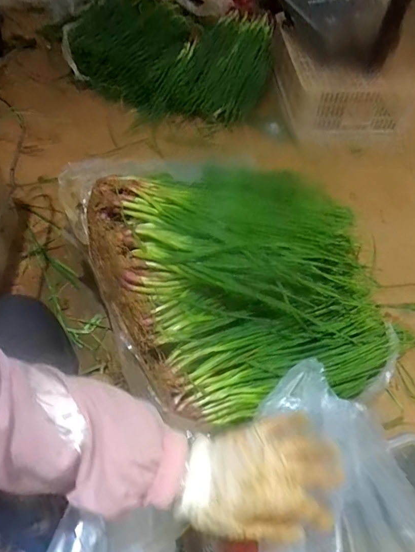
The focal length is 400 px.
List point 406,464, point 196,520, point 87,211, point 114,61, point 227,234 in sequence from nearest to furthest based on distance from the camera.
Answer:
point 196,520, point 406,464, point 227,234, point 87,211, point 114,61

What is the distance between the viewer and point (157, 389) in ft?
1.99

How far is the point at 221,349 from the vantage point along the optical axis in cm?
65.6

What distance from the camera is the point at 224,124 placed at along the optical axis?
1367mm

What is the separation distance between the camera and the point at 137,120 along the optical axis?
4.473ft

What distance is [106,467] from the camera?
301 millimetres

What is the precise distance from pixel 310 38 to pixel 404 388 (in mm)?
1095

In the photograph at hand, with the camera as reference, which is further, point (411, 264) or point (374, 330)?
point (411, 264)

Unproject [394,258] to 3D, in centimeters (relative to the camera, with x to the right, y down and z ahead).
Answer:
(47.7, -4.5, 102.8)

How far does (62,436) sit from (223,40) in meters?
1.45

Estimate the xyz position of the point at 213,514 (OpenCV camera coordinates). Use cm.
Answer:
(0.5, 19.3, 32.2)

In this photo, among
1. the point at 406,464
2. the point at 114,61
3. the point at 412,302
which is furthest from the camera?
the point at 114,61

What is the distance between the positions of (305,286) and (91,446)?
0.48 m

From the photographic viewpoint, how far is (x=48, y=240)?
3.518 ft

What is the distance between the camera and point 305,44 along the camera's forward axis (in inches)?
50.92

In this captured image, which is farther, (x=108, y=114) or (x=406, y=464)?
(x=108, y=114)

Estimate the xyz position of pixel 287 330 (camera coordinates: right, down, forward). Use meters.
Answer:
(0.138, 0.094, 0.693)

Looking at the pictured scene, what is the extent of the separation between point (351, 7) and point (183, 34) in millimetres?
618

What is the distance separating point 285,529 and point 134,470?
142 millimetres

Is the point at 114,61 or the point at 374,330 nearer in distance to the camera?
the point at 374,330

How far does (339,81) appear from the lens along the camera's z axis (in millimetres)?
1252

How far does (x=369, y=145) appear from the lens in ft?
4.29

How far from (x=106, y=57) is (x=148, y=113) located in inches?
10.03
